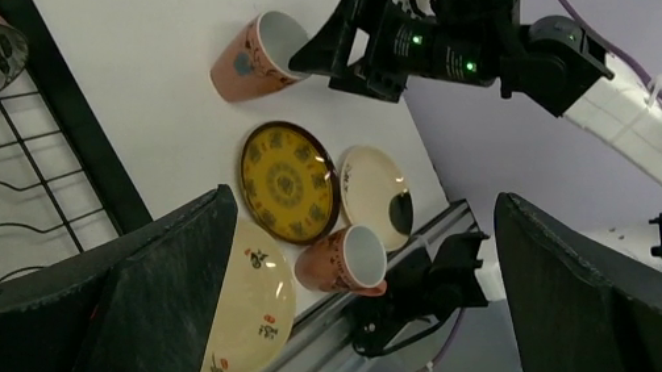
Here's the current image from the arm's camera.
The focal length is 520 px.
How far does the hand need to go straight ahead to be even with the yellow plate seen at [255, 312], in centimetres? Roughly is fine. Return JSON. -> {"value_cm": 11}
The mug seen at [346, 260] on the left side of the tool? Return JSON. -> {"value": true}
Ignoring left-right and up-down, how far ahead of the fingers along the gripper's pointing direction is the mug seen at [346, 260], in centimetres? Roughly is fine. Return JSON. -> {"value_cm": 16}
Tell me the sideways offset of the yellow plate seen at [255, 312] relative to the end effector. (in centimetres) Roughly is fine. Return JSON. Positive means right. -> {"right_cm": -12}
